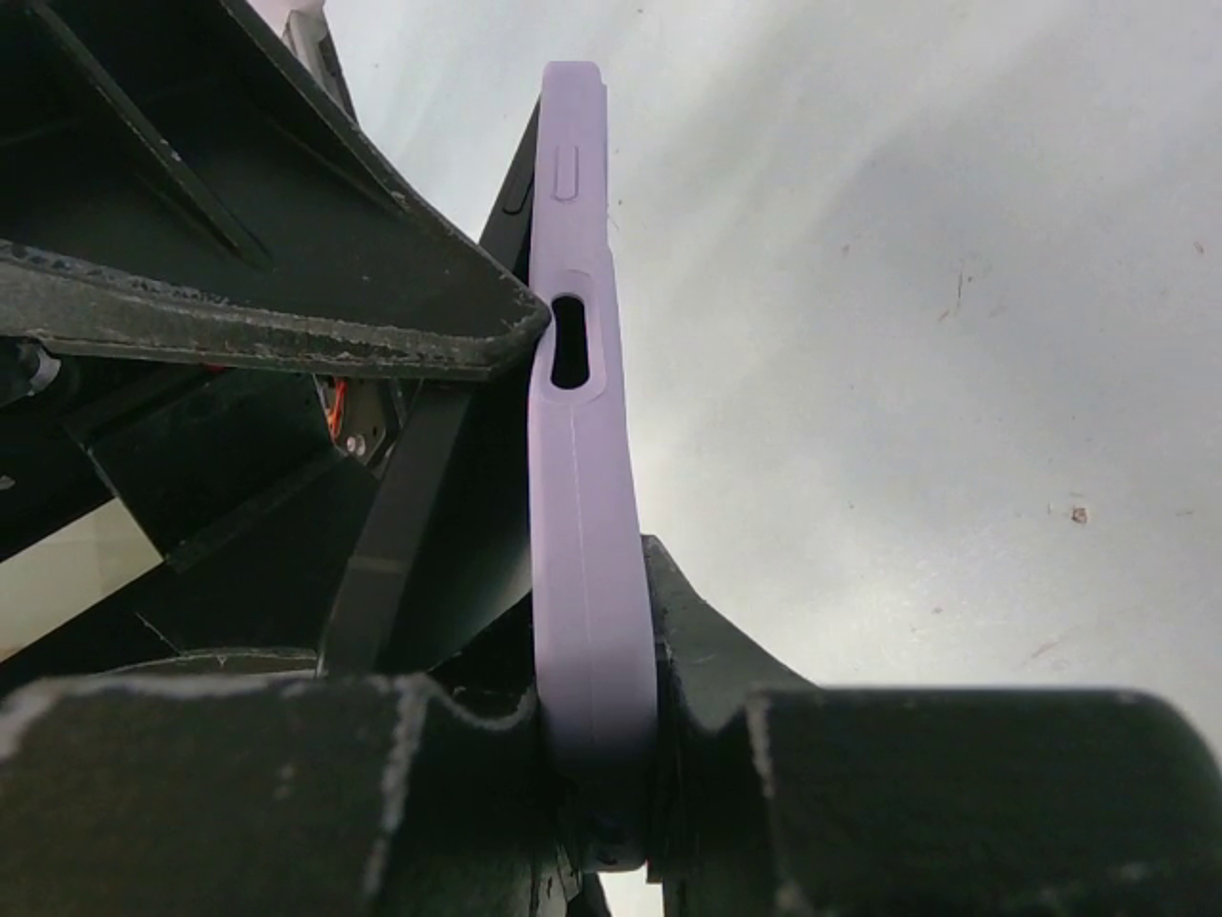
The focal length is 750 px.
Query: The lilac phone case width, in centimeters? Leave out the unit.
Result: 1.2
